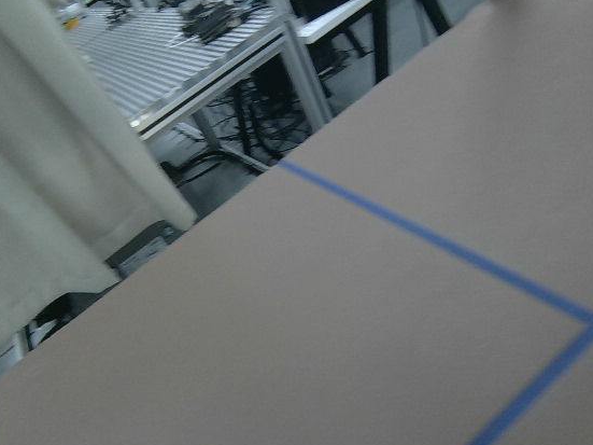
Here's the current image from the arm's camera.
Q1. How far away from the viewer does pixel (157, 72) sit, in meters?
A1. 1.239 m.

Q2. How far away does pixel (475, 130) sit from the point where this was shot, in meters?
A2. 0.490 m.

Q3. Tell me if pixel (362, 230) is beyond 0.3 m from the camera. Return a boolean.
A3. True

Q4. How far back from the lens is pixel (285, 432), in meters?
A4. 0.336 m.

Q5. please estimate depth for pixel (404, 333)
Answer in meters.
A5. 0.355 m.

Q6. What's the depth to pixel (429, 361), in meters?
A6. 0.330 m.

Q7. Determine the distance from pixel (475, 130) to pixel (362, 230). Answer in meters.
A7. 0.152 m.

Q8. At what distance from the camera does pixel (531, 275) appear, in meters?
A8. 0.347 m.

